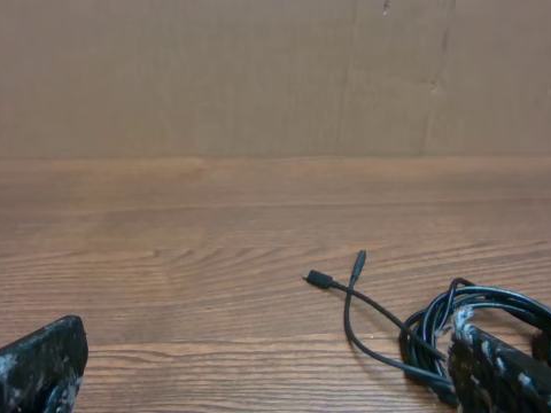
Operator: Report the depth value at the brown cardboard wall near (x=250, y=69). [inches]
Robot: Around 21.6 in.
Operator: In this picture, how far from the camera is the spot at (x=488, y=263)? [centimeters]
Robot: The depth is 38.6 cm.
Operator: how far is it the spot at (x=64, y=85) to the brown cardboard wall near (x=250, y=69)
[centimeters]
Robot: Best guess: 27.2 cm.
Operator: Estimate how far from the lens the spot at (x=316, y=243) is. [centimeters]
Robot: The spot at (x=316, y=243) sits about 41.0 cm away.
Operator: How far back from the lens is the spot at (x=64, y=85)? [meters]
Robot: 0.538 m, roughly.
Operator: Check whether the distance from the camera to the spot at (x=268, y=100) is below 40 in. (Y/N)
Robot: Y.
